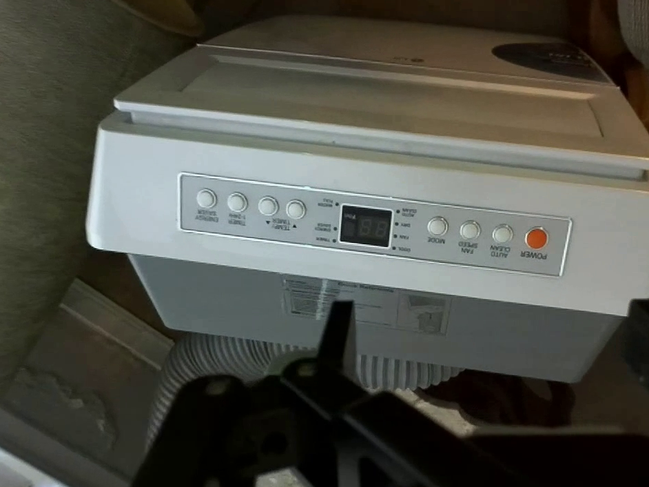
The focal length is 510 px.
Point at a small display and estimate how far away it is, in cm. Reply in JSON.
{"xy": [366, 225], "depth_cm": 40.4}
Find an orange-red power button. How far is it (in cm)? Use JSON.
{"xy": [537, 238], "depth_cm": 39.3}
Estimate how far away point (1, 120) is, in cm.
52.6
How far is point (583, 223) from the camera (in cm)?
38.6
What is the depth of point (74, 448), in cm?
119.7
